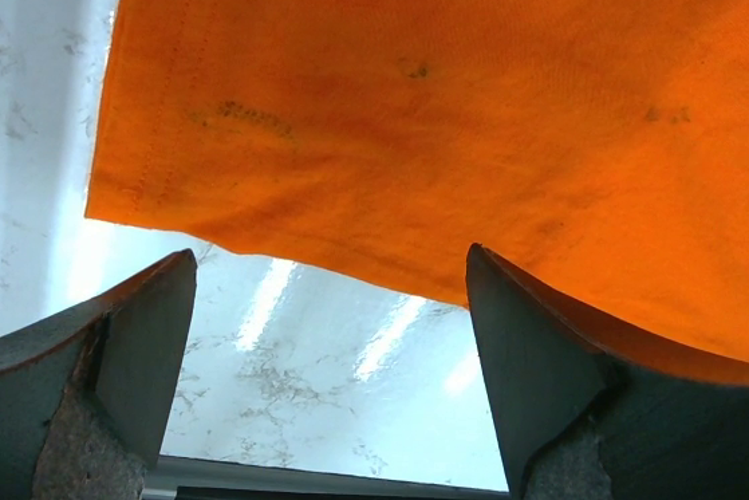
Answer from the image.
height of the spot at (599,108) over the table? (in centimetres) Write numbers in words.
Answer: zero centimetres
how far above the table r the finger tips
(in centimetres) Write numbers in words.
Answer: three centimetres
